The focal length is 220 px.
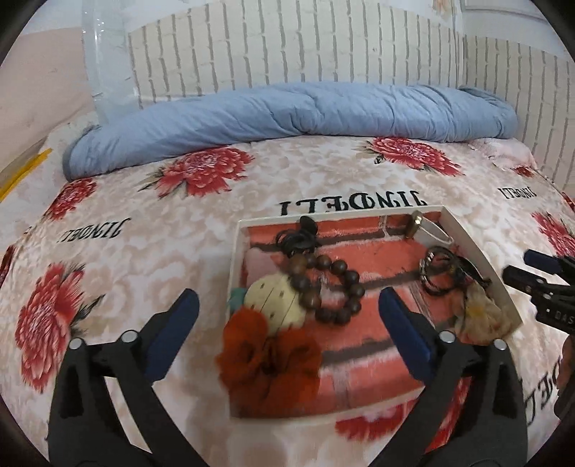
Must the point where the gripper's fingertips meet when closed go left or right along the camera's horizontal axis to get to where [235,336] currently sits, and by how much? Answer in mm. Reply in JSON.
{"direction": "left", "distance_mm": 38}

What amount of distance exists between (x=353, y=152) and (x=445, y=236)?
350 mm

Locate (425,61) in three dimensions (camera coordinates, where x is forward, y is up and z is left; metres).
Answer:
(0.766, 0.913, -0.753)

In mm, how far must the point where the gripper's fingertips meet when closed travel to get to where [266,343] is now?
62

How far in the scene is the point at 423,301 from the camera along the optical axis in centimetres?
21.5

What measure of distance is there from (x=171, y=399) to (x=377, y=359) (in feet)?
0.667

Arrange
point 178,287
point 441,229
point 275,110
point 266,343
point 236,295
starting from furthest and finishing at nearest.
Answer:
point 275,110 > point 441,229 > point 178,287 > point 236,295 > point 266,343

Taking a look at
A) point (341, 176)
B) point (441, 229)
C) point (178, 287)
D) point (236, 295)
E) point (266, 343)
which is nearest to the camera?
point (266, 343)

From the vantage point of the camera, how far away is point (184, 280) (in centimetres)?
25.7

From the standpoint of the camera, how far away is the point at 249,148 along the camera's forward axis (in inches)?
23.27

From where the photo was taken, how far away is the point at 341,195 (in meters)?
0.382

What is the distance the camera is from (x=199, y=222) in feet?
1.139

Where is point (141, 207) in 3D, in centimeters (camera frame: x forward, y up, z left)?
(40.2, 4.5, 31.3)

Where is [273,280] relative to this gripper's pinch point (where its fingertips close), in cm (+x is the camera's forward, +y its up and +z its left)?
(7.1, -1.3, 1.3)

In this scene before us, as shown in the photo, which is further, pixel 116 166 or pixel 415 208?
pixel 116 166

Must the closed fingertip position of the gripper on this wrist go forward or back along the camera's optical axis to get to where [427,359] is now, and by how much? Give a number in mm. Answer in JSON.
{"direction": "back", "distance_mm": 74}

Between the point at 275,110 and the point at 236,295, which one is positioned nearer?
the point at 236,295

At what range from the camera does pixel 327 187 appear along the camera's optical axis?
1.331 ft

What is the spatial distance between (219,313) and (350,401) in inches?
6.36

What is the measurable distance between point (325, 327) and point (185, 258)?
207mm

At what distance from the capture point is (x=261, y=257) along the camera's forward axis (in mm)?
281

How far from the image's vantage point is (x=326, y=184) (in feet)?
1.364

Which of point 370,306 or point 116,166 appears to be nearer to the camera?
point 370,306

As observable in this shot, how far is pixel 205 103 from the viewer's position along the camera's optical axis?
23.99 inches

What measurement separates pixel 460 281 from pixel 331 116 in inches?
22.00

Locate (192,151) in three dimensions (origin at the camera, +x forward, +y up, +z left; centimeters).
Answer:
(60.1, 23.3, 28.9)

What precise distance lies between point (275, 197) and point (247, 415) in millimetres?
334
